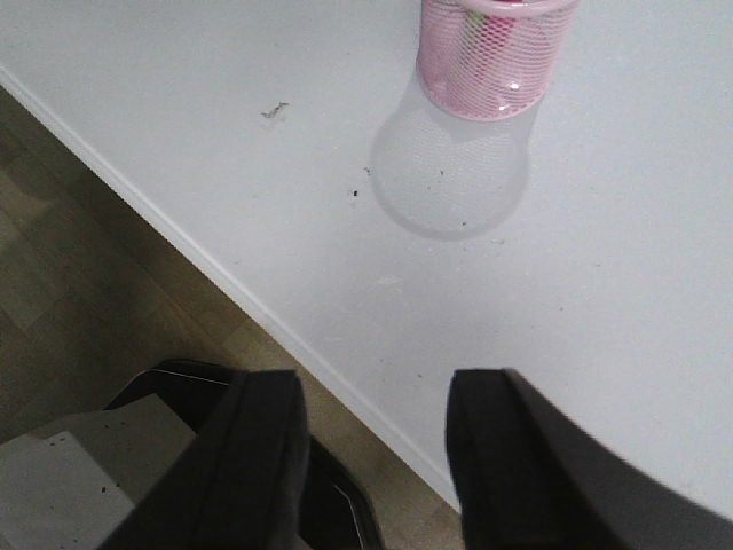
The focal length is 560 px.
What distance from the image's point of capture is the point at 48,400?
41.61 inches

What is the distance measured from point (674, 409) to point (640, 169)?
131 millimetres

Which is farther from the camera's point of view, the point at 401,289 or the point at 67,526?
the point at 67,526

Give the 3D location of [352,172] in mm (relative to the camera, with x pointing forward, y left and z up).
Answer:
(334, 11, 54)

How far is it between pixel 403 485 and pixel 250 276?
0.743 meters

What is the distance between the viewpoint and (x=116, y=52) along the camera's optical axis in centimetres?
37.5

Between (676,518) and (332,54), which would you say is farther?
(332,54)

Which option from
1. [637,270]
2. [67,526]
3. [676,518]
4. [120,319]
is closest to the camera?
[676,518]

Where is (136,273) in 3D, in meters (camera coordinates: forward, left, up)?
(1.117, 0.464, -0.020)

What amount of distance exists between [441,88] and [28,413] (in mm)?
1064

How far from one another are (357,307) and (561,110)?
0.168m

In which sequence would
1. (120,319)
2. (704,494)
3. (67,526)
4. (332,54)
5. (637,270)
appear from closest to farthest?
(704,494) < (637,270) < (332,54) < (67,526) < (120,319)

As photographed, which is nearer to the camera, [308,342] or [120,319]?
[308,342]

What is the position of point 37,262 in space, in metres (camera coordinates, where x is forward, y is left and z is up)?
(1.142, 0.674, 0.000)

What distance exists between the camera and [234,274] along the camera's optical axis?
1.050 feet

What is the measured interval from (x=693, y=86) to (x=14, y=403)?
3.883 ft

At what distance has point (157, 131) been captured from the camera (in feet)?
1.159

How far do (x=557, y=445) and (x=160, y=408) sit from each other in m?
0.986

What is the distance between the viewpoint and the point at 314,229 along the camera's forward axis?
0.324 metres

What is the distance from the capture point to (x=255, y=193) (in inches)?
13.18

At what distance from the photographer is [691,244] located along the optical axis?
0.994 ft

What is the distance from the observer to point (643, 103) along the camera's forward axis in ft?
1.084

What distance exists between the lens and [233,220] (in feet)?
1.084
